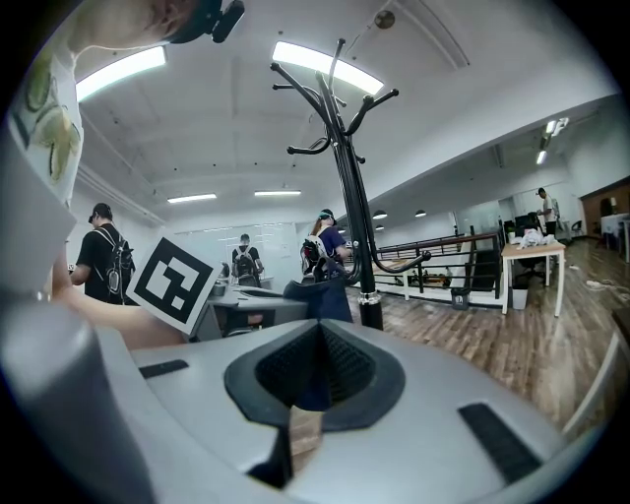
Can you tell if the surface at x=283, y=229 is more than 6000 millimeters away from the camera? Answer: Nope.
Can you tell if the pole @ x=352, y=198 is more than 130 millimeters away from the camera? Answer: Yep.
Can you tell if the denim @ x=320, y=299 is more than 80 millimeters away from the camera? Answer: Yep.
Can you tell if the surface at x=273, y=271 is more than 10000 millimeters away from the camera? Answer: Nope.
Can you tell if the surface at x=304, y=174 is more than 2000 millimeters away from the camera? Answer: Yep.
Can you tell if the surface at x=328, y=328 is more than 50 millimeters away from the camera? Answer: Yep.
